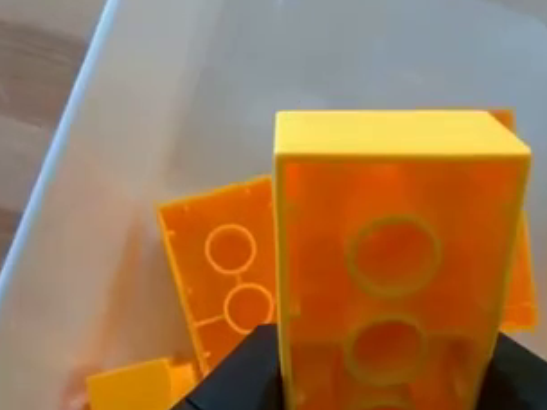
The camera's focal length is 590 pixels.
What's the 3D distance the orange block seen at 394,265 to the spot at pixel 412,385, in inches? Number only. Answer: 0.8
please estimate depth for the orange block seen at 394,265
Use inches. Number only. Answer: 3.0
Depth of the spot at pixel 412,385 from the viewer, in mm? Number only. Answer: 81
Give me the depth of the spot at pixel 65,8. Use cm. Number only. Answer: 19.1
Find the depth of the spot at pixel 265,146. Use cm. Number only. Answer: 18.6
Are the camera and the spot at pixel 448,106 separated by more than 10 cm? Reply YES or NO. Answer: YES
